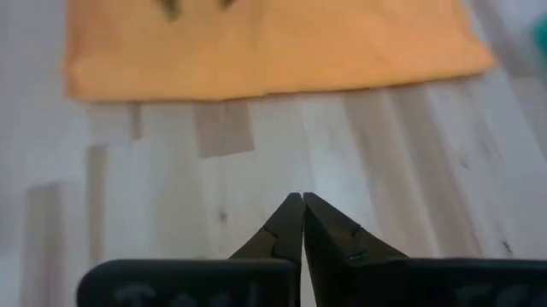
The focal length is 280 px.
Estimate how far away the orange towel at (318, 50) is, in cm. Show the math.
Real span ≈ 42.9 cm
Edge pixels: (67, 50), (487, 50)
Span in pixels = 487 − 67 = 420 px
Distance from the camera = focal length × real span ÷ span in pixels = 280 × 42.9 ÷ 420 = 28.6 cm
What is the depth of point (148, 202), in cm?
22.7
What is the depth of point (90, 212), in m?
0.219
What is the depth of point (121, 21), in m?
0.268
